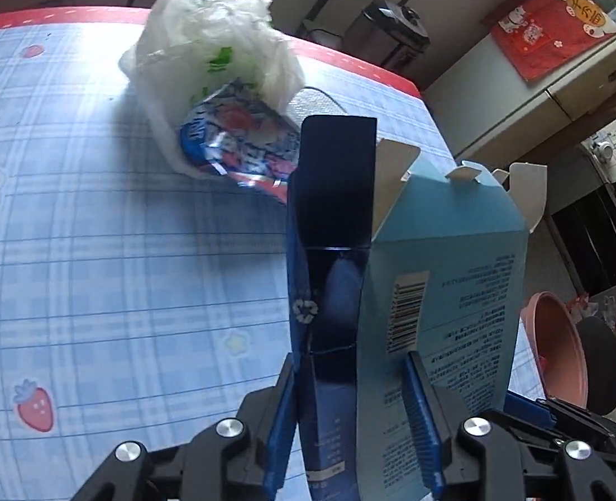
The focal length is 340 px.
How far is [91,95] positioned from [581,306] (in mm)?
2944

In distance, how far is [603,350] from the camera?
0.550 m

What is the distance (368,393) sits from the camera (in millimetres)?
107

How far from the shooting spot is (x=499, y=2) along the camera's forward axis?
1.187m

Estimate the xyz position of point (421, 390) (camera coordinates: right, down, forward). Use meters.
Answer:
(0.033, 0.041, 0.091)

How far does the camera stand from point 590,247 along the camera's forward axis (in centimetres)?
242.5

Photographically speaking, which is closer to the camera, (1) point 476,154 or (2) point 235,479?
(2) point 235,479

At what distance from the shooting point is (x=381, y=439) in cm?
11.3

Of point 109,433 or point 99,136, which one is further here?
point 99,136

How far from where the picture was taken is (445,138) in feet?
5.215

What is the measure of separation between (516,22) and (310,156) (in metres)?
1.765

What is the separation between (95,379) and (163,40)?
0.714 ft

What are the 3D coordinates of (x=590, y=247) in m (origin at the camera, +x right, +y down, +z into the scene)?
(2.622, -0.088, 2.434)

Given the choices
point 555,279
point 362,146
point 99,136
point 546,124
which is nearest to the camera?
point 362,146

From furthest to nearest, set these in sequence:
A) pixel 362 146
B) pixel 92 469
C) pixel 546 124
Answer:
pixel 546 124 > pixel 92 469 > pixel 362 146

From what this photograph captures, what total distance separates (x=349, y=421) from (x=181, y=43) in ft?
0.819

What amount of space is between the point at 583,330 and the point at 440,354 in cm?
78.3

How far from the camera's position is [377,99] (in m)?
0.436

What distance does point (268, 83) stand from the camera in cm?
24.5

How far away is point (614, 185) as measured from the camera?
2396mm

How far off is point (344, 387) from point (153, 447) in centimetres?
12.8

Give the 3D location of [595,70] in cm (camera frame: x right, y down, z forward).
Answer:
(117.5, -82.6, 92.6)

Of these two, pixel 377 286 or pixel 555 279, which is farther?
pixel 555 279
